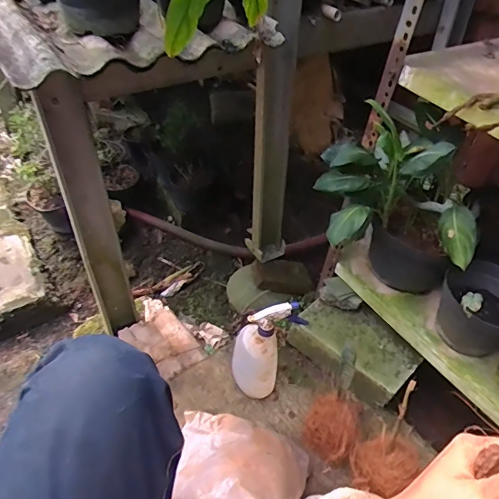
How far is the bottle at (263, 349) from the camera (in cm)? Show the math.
Edge pixels: (296, 301), (246, 395)
Actual size ≈ 21.5 cm
Size in the image = sqrt((296 - 246)^2 + (395 - 301)^2) = 106 px
Focal length ≈ 430 px
Depth = focal length * actual size / size in the image = 430 * 21.5 / 106 = 87.2 cm
